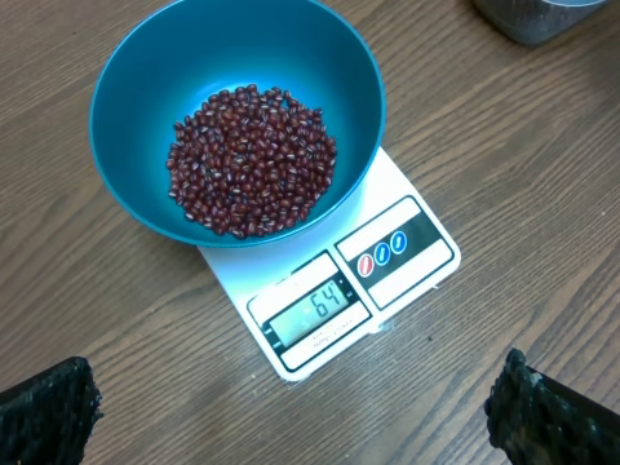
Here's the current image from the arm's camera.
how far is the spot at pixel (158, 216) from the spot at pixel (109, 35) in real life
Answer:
23.6 centimeters
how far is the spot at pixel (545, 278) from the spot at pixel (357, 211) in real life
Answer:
14.7 centimeters
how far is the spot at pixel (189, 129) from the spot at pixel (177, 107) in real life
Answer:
1.9 centimeters
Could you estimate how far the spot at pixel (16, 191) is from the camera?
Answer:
33.4 centimeters
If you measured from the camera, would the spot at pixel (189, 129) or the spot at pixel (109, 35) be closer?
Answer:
the spot at pixel (189, 129)
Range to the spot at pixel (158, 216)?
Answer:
24.7 centimeters
